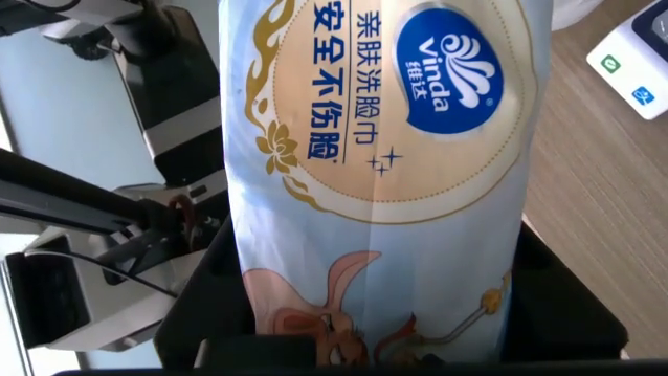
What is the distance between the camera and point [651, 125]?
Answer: 0.373 m.
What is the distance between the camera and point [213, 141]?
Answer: 0.540 m.
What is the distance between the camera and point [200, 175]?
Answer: 0.543 m.
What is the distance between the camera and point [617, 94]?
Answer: 0.388 m.
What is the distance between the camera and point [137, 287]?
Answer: 0.450 m.
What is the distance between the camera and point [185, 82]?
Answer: 0.557 m.
